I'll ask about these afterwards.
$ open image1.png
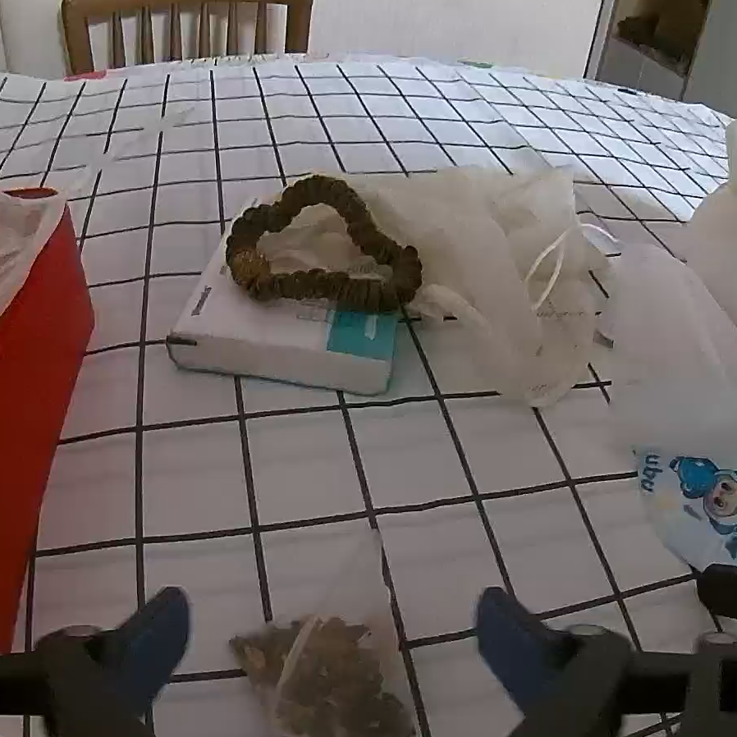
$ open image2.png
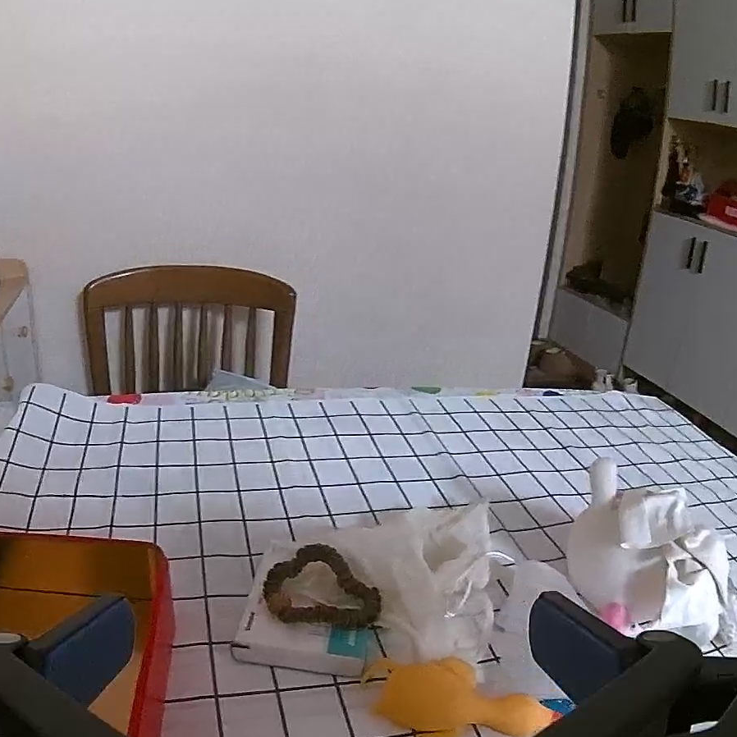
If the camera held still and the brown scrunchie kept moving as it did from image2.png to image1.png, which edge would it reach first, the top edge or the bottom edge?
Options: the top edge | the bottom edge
the top edge
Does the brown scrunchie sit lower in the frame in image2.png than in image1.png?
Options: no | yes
yes
